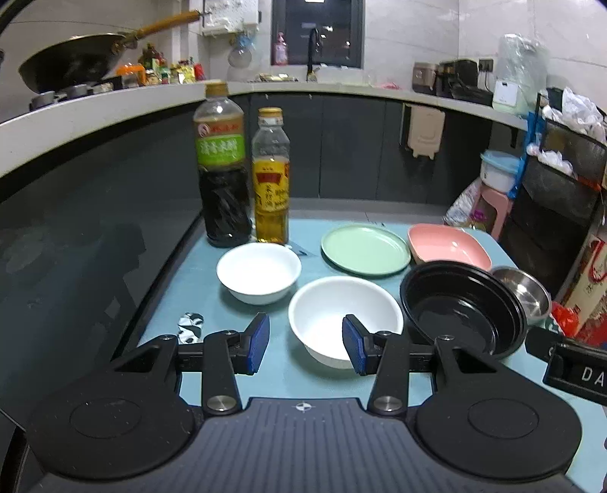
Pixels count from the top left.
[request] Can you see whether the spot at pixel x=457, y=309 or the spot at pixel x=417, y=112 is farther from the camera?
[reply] the spot at pixel x=417, y=112
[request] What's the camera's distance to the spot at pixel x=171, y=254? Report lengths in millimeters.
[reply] approx. 593 millimetres
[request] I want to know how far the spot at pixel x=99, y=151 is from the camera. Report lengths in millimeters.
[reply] approx. 308 millimetres
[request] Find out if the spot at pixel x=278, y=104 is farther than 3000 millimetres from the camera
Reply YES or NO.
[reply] NO
